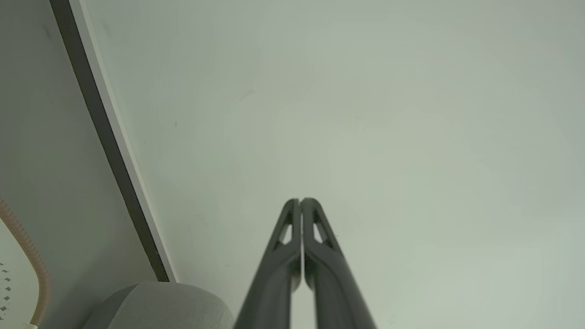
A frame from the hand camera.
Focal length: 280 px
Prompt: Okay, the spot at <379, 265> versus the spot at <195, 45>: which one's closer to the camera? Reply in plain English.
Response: The spot at <195, 45>, I think.

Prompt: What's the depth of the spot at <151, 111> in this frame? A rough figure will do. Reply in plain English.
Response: Roughly 0.65 m.

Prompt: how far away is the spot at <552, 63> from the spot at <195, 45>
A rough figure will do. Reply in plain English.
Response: Somewhere around 0.72 m.

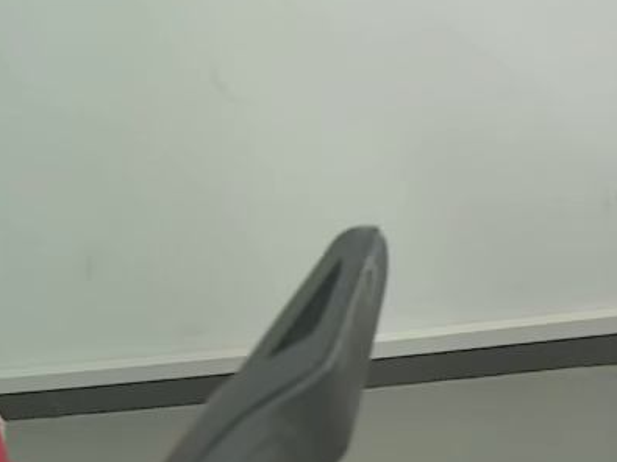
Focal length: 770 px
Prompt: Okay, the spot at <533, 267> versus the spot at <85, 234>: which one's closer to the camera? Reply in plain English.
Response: The spot at <533, 267>, I think.

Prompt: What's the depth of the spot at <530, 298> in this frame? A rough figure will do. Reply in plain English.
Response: Roughly 0.79 m.

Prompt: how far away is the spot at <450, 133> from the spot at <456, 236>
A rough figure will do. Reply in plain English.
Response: Somewhere around 0.11 m.

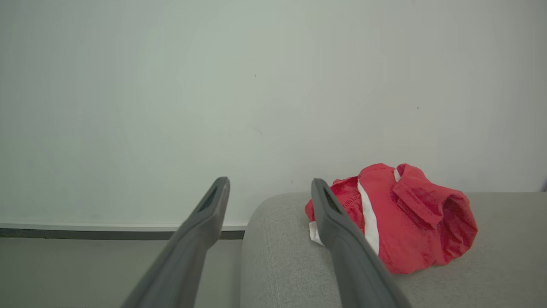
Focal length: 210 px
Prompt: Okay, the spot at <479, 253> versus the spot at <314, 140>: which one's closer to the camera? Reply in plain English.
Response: The spot at <479, 253>, I think.

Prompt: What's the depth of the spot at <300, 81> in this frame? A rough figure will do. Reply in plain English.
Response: Roughly 0.62 m.

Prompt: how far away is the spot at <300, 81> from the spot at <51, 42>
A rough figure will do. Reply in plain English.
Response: Somewhere around 0.68 m.

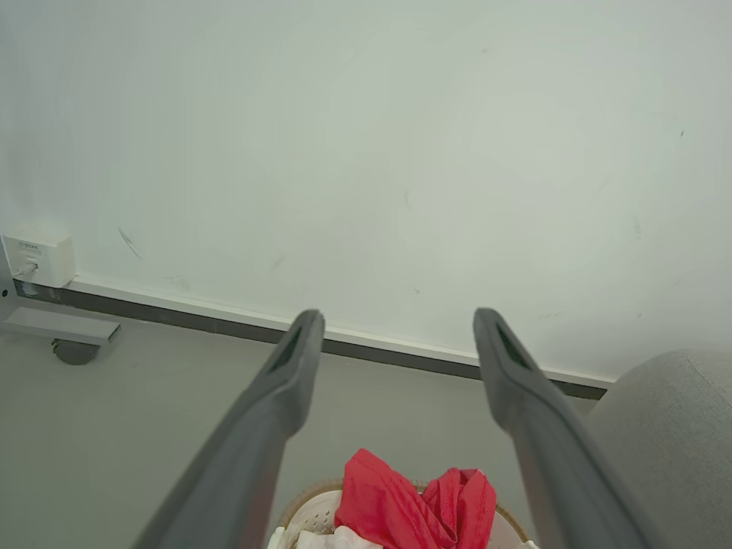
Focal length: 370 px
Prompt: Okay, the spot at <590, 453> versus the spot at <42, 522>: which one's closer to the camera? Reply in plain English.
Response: The spot at <590, 453>, I think.

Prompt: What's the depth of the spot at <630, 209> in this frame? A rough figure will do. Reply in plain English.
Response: Roughly 0.64 m.

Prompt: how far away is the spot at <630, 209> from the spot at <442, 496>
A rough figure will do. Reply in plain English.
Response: Somewhere around 0.59 m.

